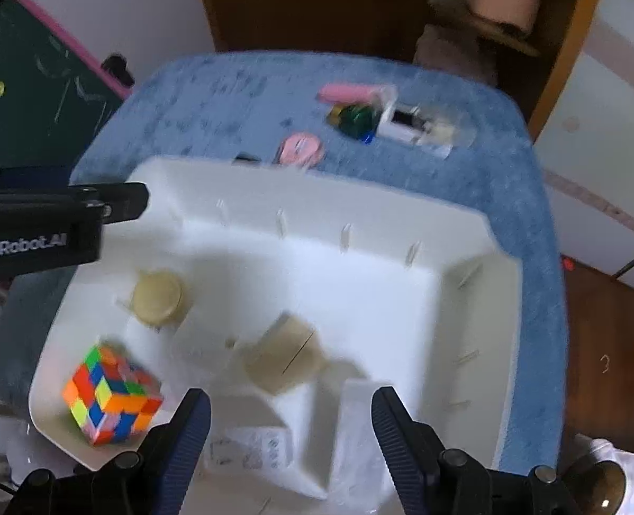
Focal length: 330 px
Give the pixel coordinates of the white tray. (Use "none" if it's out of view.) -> x=462, y=274
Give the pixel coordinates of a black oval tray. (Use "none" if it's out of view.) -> none
